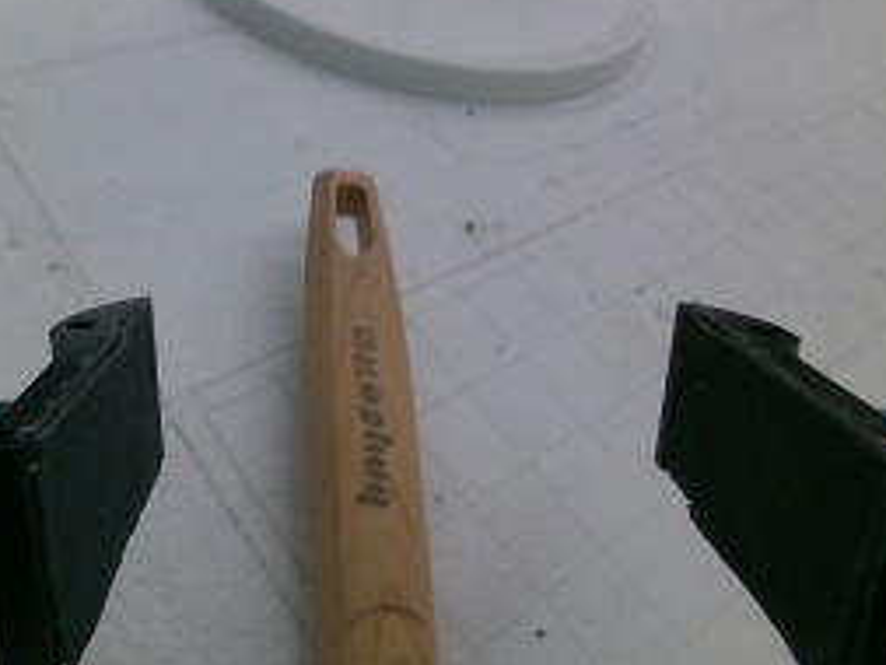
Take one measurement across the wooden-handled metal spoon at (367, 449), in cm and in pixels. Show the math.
Real size ≈ 2.2 cm
Endpoints: (309, 454), (417, 446)
Size in pixels = sqrt((417 - 309)^2 + (454 - 446)^2) = 108 px
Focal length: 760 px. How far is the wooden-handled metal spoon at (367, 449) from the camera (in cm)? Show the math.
Depth = focal length * real size / size in pixels = 760 * 2.2 / 108 = 15.5 cm
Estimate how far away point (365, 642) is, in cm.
13.1
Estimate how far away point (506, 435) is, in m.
0.182
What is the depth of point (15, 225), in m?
0.196
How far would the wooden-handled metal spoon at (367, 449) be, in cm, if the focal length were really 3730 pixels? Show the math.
Depth = focal length * real size / size in pixels = 3730 * 2.2 / 108 = 76.0 cm
